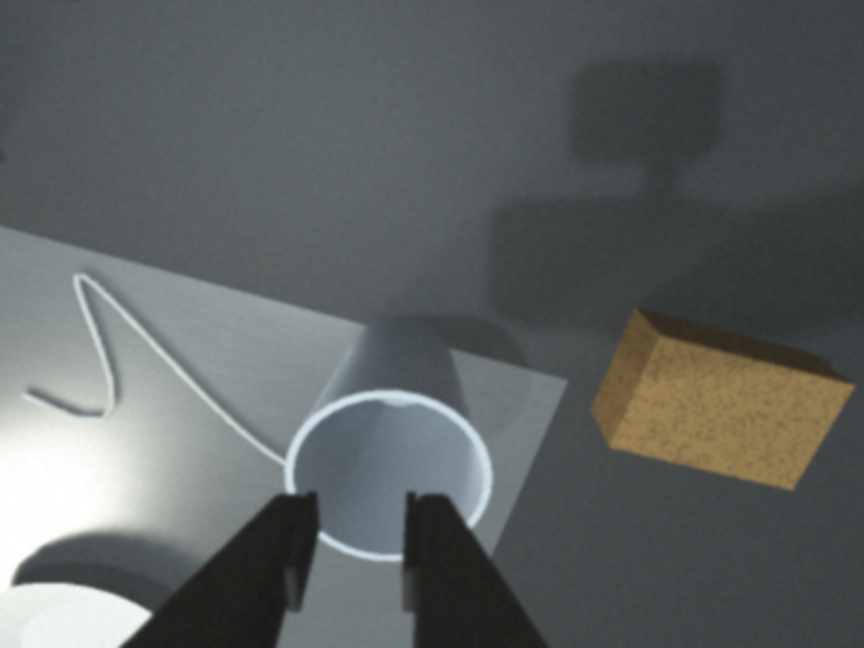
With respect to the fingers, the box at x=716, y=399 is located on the right.
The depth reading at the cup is 29.0cm.
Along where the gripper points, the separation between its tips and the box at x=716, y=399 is 17.5cm.
